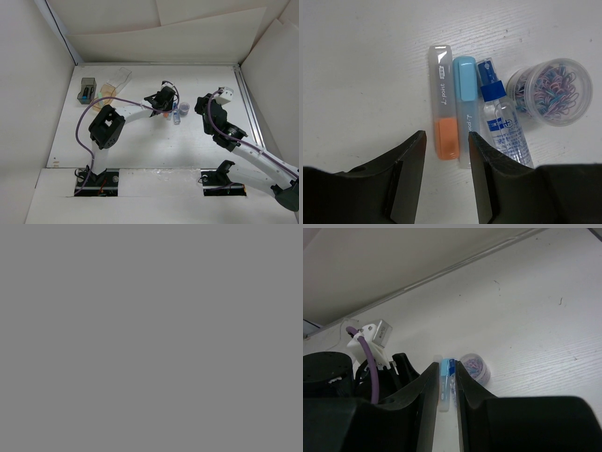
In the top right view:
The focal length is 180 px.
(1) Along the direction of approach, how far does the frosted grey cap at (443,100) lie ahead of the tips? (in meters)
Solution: 0.045 meters
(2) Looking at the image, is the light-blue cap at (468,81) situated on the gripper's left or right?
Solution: right
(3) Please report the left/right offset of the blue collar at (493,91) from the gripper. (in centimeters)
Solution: right 4.4 centimeters
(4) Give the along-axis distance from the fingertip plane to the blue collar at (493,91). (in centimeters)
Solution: 4.7 centimeters
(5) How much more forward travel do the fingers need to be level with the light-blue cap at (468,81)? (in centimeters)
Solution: 5.7 centimeters
